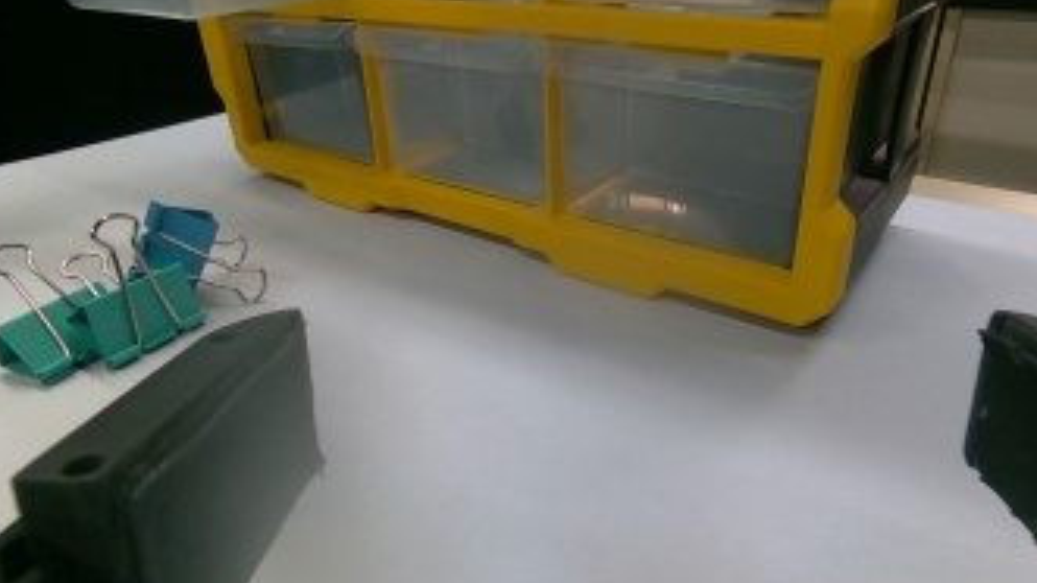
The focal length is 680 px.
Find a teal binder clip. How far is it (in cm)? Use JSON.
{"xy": [42, 343], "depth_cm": 25.8}
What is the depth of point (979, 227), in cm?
36.4
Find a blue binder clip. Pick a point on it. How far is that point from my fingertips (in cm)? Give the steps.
Where the fingertips would meet: at (629, 327), depth ≈ 11.2 cm
Blue binder clip: at (177, 239), depth ≈ 29.7 cm
Ahead = object depth - fingertip depth = 29.7 - 11.2 = 18.5 cm
Right of the fingertips ≈ -18.3 cm
Down from the fingertips ≈ -2.8 cm
Straight-line distance = √(ahead² + right² + down²) = √(18.5² + (-18.3)² + (-2.8)²) = 26.2 cm
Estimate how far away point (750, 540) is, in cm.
18.6
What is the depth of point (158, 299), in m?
0.28
